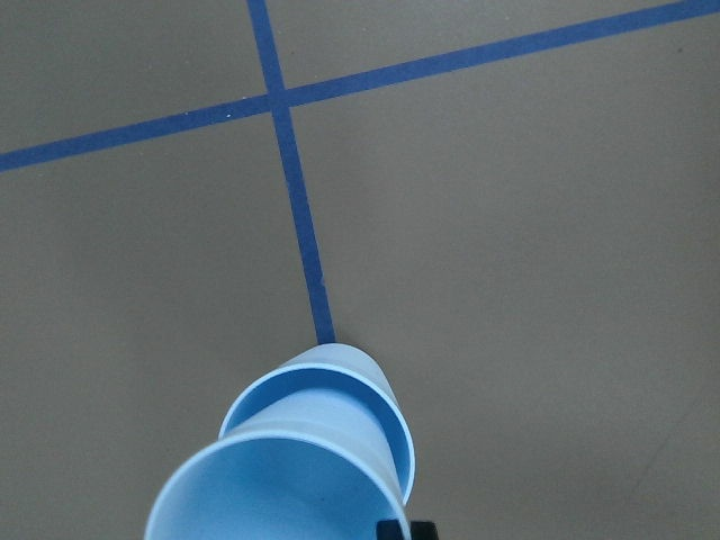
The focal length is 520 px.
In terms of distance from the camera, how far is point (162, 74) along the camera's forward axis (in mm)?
287

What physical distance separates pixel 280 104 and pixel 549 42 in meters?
0.15

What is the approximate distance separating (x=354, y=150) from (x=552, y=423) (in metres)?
0.18

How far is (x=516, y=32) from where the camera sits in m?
0.28

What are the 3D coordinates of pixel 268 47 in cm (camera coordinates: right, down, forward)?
(-5.0, -12.0, 28.4)

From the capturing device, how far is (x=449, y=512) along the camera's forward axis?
0.28m

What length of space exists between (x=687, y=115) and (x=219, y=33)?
255mm

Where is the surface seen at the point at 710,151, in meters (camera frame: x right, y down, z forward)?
(0.185, -0.062, 0.272)

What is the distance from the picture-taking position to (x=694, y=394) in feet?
0.90

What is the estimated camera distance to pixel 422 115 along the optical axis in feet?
0.92

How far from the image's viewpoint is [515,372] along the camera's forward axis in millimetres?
279

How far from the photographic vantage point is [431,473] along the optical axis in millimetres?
282

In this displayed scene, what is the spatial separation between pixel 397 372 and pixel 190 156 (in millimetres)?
165

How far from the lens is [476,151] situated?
0.28m

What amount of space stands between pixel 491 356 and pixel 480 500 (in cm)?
7.9

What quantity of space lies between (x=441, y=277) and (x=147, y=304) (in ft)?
0.54

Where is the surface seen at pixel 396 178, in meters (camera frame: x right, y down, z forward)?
(0.020, -0.049, 0.281)

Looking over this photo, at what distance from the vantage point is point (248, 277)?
0.938 feet
